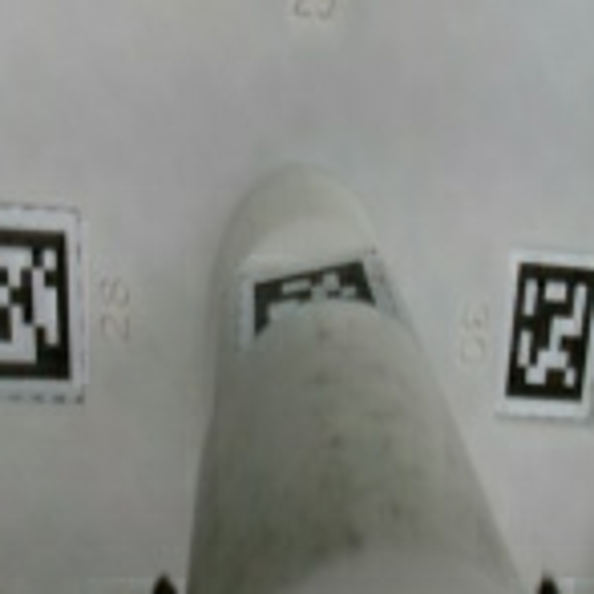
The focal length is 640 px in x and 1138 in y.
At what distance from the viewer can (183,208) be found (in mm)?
144

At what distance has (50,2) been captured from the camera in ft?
0.437

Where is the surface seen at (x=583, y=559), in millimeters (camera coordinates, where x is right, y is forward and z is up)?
(78, 171, -40)

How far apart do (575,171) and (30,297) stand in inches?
5.00

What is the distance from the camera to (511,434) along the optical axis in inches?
6.39

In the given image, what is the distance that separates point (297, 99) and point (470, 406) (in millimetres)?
62

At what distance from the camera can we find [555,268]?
0.155 m

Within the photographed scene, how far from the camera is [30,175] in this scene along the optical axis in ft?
0.456

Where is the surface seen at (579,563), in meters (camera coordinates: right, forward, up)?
(0.077, 0.171, -0.041)

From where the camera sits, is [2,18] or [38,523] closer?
[2,18]

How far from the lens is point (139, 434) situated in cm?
15.2

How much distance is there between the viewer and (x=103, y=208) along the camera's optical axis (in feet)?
0.466

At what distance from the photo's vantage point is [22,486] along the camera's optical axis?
0.498 feet

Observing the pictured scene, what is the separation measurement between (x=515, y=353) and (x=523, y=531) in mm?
29

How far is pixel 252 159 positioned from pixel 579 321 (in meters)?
0.085

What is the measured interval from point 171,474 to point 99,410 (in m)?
0.019

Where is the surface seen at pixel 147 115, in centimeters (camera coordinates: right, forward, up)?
(-3.2, 13.9, 2.2)

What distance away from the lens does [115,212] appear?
0.467ft
